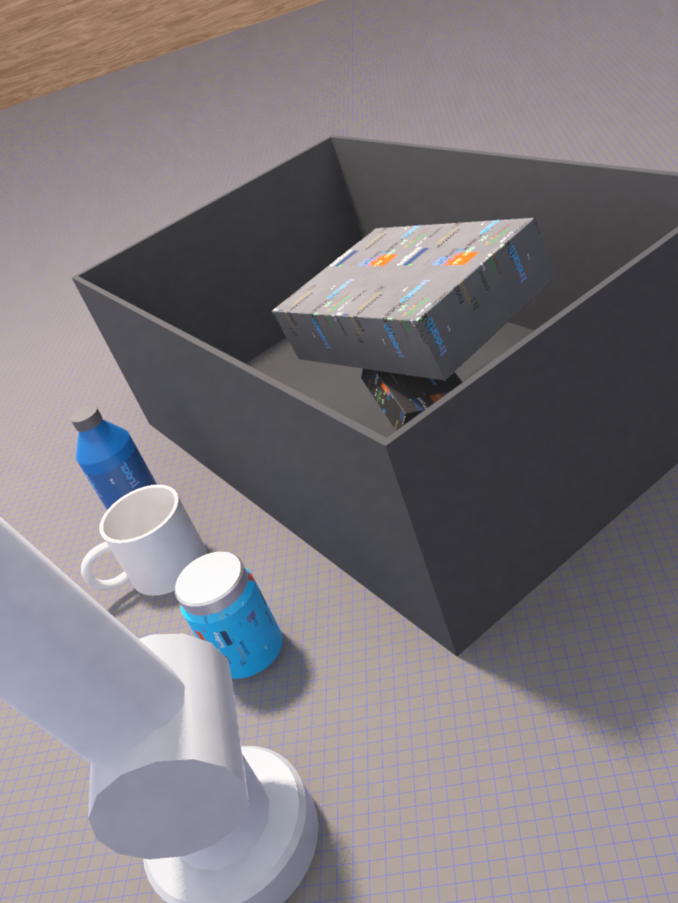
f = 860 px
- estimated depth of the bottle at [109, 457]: 900 millimeters
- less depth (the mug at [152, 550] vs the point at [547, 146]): the mug at [152, 550]
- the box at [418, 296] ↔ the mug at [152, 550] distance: 350 millimeters
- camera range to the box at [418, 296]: 718 millimeters
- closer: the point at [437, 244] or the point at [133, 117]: the point at [437, 244]
